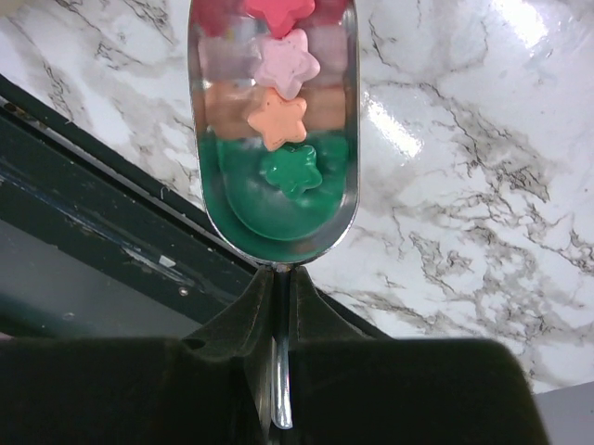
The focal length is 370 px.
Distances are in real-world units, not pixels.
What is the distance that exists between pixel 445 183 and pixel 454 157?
0.073 feet

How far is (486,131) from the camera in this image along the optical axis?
237mm

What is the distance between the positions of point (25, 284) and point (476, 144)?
498 millimetres

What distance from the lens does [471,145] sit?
0.805ft

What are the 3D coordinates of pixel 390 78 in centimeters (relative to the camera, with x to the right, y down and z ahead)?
(5.6, -9.0, 22.2)

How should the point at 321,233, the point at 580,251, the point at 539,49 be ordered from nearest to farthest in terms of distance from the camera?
the point at 321,233
the point at 539,49
the point at 580,251

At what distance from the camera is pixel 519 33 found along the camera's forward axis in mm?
197

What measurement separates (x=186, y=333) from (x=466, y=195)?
1.205 ft

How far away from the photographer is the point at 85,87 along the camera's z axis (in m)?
0.252

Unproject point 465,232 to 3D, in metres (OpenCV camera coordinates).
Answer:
(0.136, 0.006, 0.297)

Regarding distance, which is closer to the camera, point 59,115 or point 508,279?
point 59,115

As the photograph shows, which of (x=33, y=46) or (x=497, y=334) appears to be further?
(x=497, y=334)

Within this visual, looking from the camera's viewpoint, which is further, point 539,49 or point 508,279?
point 508,279

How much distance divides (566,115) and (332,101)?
0.615 ft

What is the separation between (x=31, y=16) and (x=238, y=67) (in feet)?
0.644

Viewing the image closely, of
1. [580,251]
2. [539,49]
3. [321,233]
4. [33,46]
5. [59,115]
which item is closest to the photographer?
[321,233]

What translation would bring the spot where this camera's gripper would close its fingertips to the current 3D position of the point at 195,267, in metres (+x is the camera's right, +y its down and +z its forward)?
(-0.101, 0.024, 0.224)

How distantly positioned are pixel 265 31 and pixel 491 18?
0.481ft

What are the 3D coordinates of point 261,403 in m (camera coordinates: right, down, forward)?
(-0.007, 0.032, 0.064)

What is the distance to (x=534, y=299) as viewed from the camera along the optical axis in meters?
0.342

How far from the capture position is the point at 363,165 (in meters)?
0.267

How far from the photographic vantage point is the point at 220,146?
126 millimetres

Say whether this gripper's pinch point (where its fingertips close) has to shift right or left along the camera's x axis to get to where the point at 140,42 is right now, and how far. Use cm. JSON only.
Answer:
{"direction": "left", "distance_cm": 9.3}

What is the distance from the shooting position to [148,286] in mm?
400

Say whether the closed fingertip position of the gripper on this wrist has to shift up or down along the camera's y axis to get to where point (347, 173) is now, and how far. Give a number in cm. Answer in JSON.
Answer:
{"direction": "up", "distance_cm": 3.7}

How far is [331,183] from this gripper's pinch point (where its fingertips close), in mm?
44

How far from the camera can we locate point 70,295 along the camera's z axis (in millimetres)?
435
